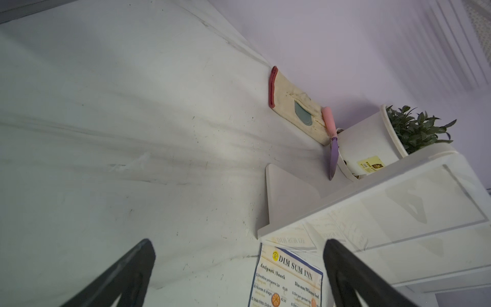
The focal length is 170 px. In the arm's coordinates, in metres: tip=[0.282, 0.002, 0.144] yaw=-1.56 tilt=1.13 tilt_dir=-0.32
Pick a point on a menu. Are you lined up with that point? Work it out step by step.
Menu: pixel (287, 282)
Going straight down, the gripper lands at: (173, 256)
Gap right in the picture ≈ 0.172 m
Gap up in the picture ≈ -0.027 m
Picture right, in the arm's axes = (cos(yaw), sin(yaw)) = (cos(-1.56), sin(-1.56)) = (0.011, -1.000)
Picture up, in the arm's axes = (-sin(yaw), cos(yaw)) = (1.000, 0.011)
Move = gap right × picture right + gap up × picture up = 0.172 × (0.011, -1.000) + (-0.027) × (1.000, 0.011) = (-0.025, -0.172) m
Goal = tip + move = (0.282, 0.002) + (-0.025, -0.172) = (0.257, -0.170) m
Distance to move = √((-0.025)² + (-0.172)²) = 0.174 m
Lined up (within 0.02 m)? 0.174 ≥ 0.02, so no
